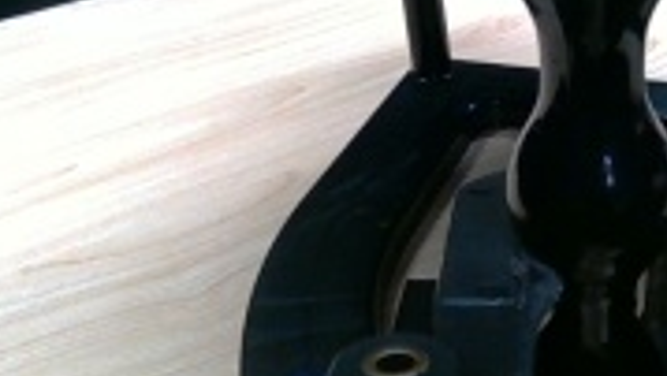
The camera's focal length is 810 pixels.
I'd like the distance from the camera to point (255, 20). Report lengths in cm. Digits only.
43.9
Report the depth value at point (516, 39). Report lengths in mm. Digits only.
375
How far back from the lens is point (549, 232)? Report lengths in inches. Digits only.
3.2
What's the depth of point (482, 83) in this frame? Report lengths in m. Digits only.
0.314
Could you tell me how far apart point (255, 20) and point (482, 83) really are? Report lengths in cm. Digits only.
16.5
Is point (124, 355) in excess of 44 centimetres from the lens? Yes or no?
no
